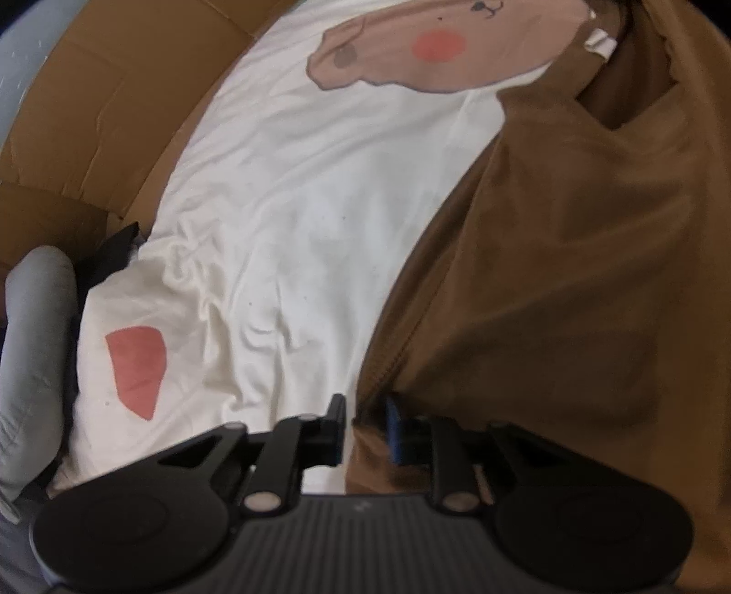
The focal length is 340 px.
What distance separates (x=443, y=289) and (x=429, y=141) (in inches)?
3.44

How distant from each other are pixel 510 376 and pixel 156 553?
0.416 feet

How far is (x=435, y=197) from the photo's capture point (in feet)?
0.521

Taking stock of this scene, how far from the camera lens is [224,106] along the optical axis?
244 millimetres

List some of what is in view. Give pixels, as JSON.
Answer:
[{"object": "small white neck tag", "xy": [600, 42]}]

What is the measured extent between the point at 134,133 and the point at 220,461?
41.5cm

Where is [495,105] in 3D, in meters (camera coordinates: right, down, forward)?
(0.068, -0.111, 0.149)

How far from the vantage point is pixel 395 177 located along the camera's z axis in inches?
6.59

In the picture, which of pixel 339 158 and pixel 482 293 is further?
pixel 339 158

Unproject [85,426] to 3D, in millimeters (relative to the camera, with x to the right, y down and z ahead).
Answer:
(-215, 87, 180)

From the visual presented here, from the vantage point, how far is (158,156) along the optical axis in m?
0.330

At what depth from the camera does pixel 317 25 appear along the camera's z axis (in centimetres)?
21.3

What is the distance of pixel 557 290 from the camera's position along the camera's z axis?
0.114 metres

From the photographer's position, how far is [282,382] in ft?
0.572

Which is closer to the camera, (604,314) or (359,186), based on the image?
(604,314)

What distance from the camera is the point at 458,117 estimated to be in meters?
0.157

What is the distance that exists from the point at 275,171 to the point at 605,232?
0.624ft

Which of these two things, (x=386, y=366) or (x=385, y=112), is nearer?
(x=386, y=366)
